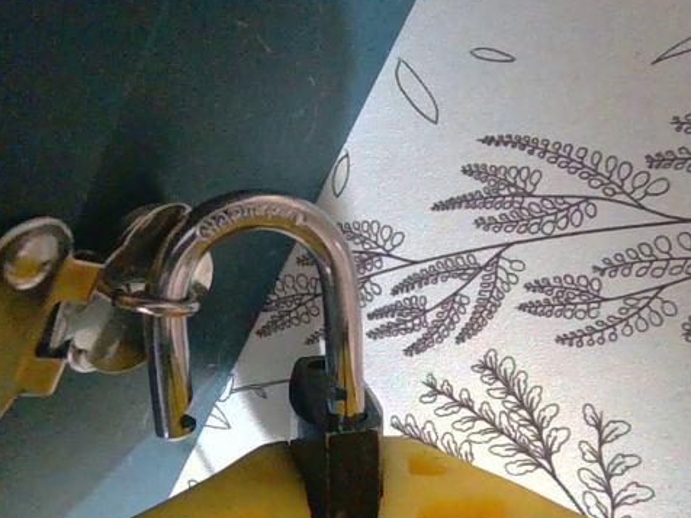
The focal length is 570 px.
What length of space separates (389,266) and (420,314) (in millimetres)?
10

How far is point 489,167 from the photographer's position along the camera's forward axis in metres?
0.10

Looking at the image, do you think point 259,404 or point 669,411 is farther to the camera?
point 259,404

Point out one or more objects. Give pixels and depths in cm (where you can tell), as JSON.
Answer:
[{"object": "hasp", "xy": [12, 333]}, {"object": "padlock", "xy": [338, 318], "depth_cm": 7.9}]

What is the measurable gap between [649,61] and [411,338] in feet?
0.19

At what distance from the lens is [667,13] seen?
0.284 ft

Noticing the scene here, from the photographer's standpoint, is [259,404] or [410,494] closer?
[410,494]

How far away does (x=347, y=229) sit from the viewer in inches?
4.09

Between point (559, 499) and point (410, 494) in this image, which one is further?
point (559, 499)

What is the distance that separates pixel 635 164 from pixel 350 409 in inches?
2.28

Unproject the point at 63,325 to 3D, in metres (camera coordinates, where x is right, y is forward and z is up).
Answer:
(-0.032, 0.062, -0.007)

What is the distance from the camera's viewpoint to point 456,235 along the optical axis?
0.10 m

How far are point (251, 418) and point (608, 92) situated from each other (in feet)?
0.28

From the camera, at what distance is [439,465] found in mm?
81

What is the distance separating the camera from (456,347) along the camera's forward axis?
99 mm

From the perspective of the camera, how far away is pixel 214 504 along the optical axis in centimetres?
7.1

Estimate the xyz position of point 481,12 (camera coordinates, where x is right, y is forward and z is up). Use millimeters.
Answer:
(23, 95, 41)

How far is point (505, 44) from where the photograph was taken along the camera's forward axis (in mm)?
94
